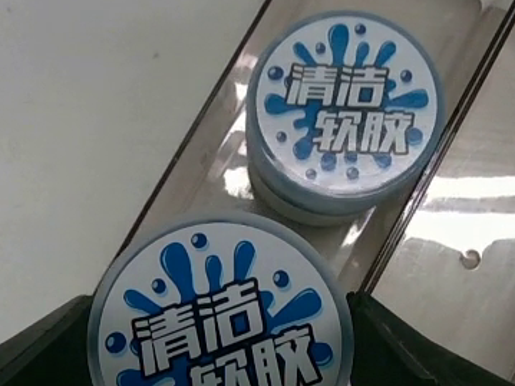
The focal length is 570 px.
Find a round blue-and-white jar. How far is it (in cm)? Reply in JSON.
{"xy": [220, 327], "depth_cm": 13.1}
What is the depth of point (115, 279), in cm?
13.1
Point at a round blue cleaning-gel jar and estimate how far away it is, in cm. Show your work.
Position in the image: (345, 92)
Opposite edges: (346, 12), (346, 218)
Size in the image = 218 − 12 = 206 px
True size ≈ 6.8 cm
Distance = focal length × true size / size in the image = 570 × 6.8 / 206 = 18.8 cm
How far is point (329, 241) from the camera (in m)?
0.25
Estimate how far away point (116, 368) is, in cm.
13.0
